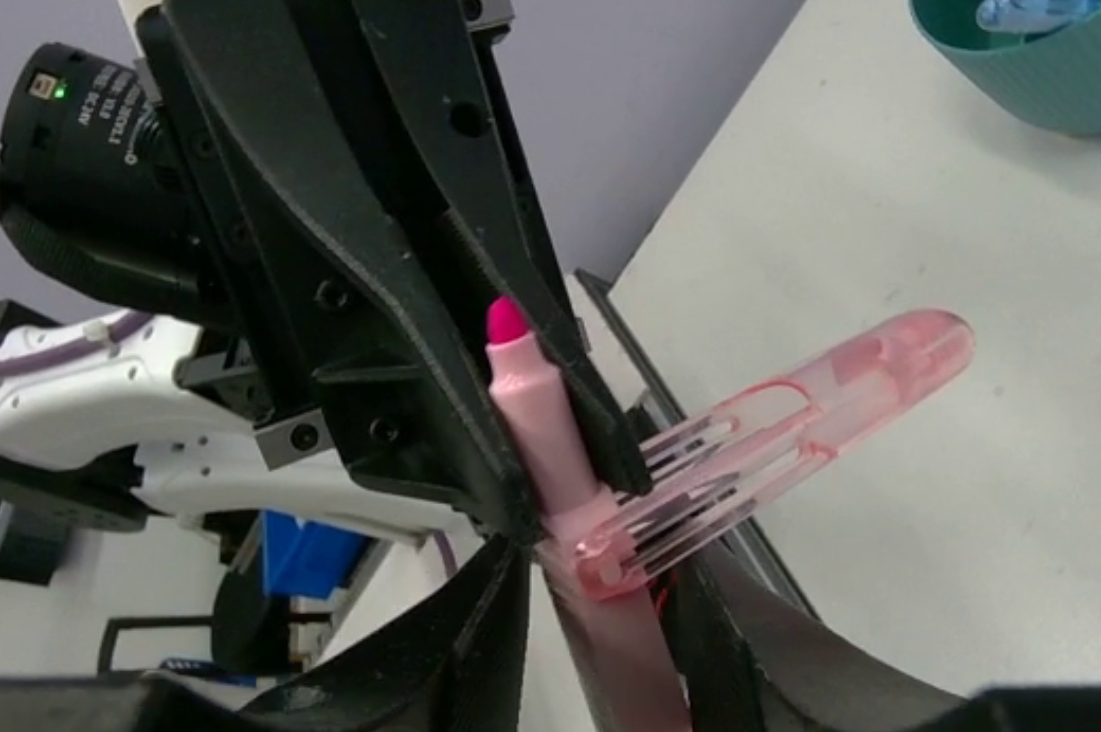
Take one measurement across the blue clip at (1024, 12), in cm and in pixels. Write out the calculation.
Actual size ≈ 4.5 cm
Edge pixels: (977, 12), (1093, 12)
Apparent size = 1093 - 977 = 116 px
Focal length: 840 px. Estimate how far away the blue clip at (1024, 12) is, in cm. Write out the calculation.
Distance from the camera = focal length · actual size / apparent size = 840 · 4.5 / 116 = 32.6 cm
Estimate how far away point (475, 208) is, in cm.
14.3
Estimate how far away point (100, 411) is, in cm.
38.6
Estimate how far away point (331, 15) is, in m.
0.152
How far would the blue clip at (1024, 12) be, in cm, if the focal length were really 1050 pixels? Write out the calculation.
Distance from the camera = focal length · actual size / apparent size = 1050 · 4.5 / 116 = 40.7 cm
